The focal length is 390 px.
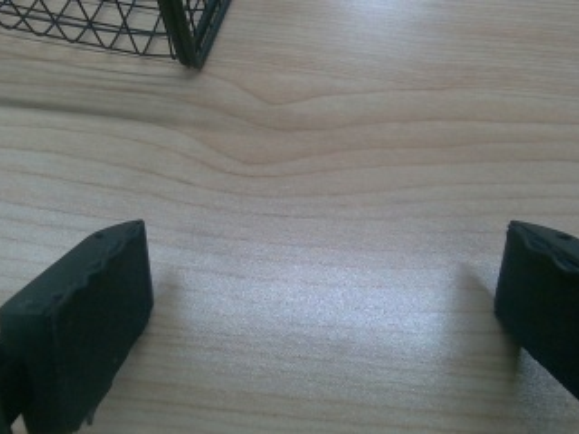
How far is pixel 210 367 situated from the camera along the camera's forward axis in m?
0.095

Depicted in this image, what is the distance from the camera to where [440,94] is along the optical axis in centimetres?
13.2

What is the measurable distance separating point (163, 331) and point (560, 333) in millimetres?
85

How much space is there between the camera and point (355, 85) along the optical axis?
0.134m

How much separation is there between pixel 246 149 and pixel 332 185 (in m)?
0.029

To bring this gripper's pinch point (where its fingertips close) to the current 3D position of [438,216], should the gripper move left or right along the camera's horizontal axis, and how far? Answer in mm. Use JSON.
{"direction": "right", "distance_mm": 34}

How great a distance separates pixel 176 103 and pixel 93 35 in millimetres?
49

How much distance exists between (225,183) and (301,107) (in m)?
0.037

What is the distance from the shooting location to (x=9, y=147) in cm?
12.3

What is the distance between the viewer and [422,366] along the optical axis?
95 millimetres

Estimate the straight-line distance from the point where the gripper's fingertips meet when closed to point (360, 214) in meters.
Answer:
0.014

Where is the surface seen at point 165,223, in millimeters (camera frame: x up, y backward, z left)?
(-2, -112, 35)

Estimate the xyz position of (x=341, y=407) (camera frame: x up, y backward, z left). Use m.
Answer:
(-0.044, -0.091, -0.012)

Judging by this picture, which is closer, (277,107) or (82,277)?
(82,277)

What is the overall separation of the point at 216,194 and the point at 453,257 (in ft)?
0.227

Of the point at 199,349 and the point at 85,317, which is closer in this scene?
the point at 85,317

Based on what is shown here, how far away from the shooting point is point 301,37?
0.145 meters

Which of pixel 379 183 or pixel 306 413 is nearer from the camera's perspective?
pixel 306 413

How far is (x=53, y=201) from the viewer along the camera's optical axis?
0.115 metres

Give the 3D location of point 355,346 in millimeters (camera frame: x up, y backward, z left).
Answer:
(-32, -97, -16)

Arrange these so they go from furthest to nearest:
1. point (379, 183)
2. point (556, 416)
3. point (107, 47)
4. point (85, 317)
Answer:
point (107, 47), point (379, 183), point (556, 416), point (85, 317)

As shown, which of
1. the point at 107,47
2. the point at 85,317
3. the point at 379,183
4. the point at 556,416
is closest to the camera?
the point at 85,317

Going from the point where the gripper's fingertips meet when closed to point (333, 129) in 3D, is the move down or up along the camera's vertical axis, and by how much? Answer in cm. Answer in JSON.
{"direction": "up", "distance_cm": 3.4}

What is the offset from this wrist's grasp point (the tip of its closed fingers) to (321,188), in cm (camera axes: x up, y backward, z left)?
(1.5, -0.4, -0.1)

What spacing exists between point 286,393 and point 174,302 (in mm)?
36

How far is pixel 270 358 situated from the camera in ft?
0.314

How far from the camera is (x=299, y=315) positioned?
0.101 metres
